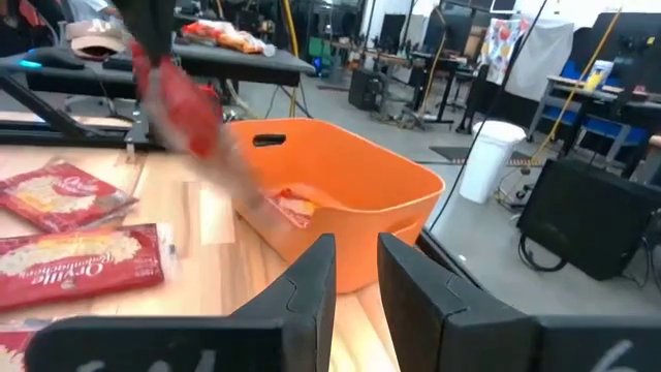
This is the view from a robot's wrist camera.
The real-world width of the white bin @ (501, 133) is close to 25 centimetres.
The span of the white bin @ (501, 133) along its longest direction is 66 centimetres.
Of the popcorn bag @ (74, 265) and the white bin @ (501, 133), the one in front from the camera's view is the popcorn bag.
